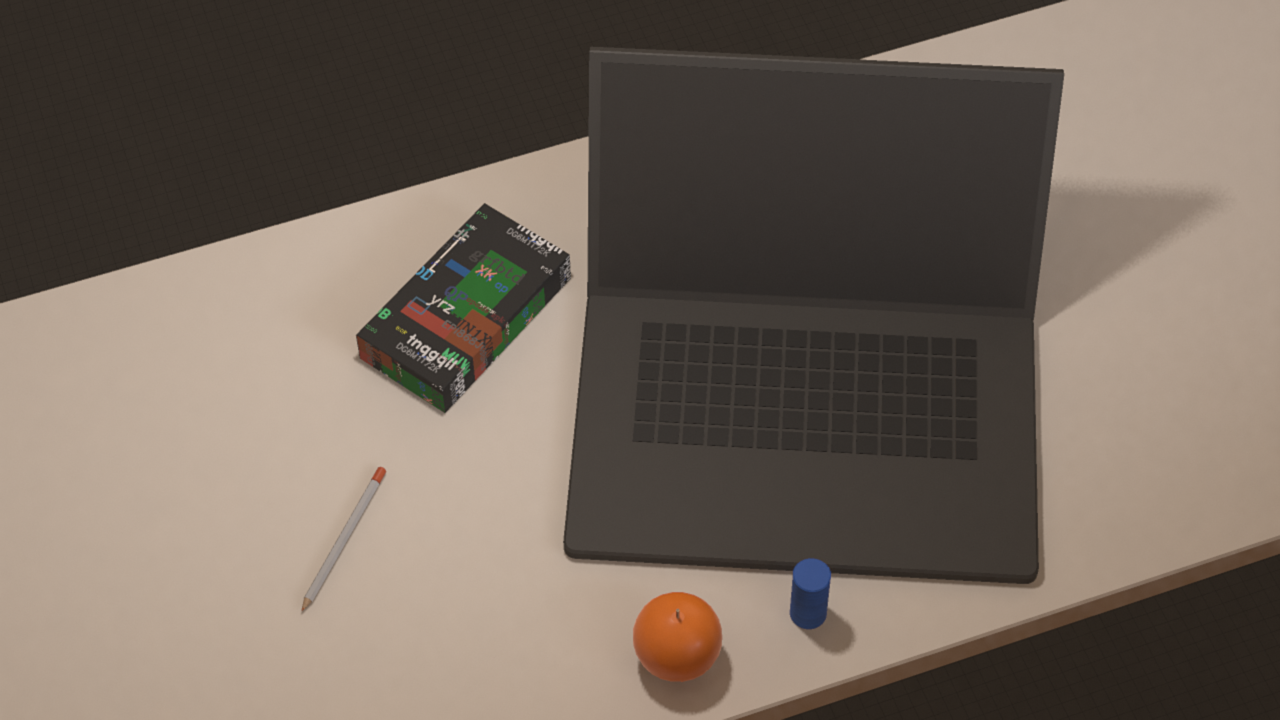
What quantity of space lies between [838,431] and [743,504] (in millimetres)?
99

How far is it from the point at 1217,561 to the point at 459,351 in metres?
0.598

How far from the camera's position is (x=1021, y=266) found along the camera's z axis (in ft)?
6.598

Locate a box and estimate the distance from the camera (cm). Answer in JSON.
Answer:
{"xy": [464, 307], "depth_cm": 202.0}

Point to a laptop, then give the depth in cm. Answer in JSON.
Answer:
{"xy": [812, 314], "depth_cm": 204.1}

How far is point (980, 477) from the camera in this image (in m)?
1.956

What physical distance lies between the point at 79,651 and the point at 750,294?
585 mm

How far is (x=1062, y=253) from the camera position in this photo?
208.7 centimetres

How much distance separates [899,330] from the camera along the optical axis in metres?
2.032

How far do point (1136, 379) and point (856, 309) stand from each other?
0.740 feet

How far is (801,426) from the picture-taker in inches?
78.00

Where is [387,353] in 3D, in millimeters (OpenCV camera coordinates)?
(-196, -5, 1996)

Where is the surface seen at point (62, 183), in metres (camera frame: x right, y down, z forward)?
(-0.678, -0.207, 3.022)

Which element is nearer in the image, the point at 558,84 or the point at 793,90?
the point at 793,90

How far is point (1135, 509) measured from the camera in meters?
1.953

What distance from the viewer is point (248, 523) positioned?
1952 millimetres

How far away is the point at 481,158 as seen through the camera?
303.9 centimetres

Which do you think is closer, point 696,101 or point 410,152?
point 696,101

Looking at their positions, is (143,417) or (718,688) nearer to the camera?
(718,688)
